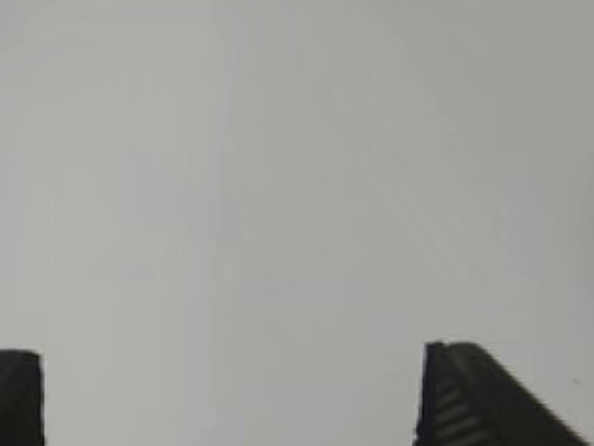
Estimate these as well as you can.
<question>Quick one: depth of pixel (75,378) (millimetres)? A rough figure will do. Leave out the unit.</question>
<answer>329</answer>
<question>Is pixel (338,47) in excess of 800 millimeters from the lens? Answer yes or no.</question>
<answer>no</answer>
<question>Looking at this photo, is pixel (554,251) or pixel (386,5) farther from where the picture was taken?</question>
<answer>pixel (386,5)</answer>
